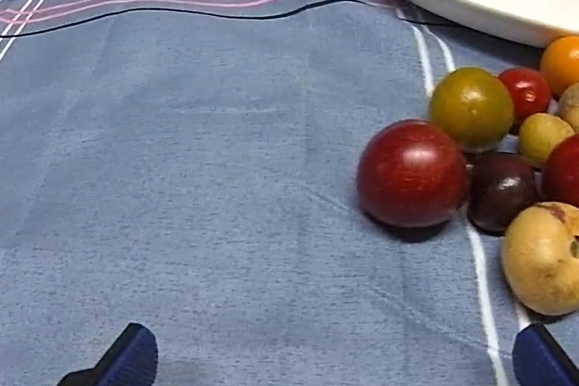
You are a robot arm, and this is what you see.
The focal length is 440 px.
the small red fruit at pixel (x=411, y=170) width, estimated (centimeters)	4
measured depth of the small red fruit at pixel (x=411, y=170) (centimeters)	15
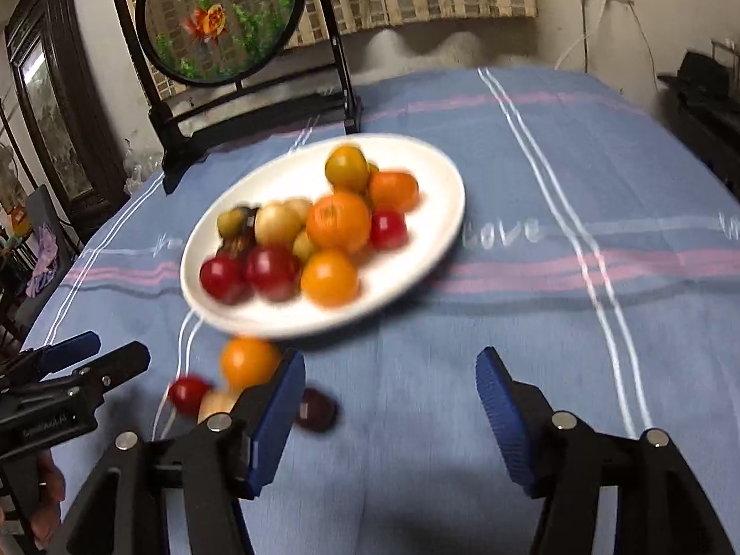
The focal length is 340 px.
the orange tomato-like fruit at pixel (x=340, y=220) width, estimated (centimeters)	4
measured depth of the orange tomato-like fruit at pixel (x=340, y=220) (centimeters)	22
